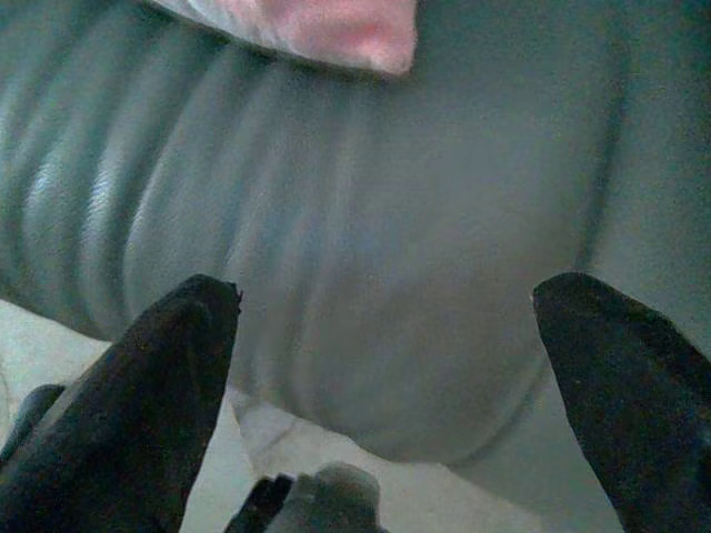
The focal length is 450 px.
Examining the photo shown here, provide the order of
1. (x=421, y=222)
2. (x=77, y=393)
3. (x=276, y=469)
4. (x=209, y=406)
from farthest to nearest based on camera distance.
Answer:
(x=276, y=469) → (x=421, y=222) → (x=209, y=406) → (x=77, y=393)

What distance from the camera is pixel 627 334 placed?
0.229 feet

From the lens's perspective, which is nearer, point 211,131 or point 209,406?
point 209,406

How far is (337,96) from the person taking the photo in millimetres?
168

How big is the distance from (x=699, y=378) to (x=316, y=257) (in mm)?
123

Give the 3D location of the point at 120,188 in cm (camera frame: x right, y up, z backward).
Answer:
(-9.1, 2.8, -17.3)

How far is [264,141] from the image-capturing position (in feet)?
0.552

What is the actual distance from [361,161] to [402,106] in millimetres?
26

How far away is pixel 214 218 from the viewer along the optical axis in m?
0.167

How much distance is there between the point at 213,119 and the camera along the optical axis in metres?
0.172

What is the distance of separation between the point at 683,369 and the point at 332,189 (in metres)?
0.124

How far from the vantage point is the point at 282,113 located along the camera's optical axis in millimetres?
170

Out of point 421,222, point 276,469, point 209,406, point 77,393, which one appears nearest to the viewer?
point 77,393

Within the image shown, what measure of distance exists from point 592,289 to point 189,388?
7.5 cm

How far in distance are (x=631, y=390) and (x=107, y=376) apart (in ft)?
0.253

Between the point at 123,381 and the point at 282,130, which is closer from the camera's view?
the point at 123,381

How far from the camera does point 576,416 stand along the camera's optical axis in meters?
0.086

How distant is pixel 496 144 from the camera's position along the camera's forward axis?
164mm

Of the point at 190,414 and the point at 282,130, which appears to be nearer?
the point at 190,414

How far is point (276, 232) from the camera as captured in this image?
166 mm

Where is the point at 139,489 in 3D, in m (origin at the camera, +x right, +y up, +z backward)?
(-0.030, -0.032, -0.062)

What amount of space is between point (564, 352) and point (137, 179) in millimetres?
159

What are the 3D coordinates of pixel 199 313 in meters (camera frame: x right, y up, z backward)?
(-0.027, -0.009, -0.078)
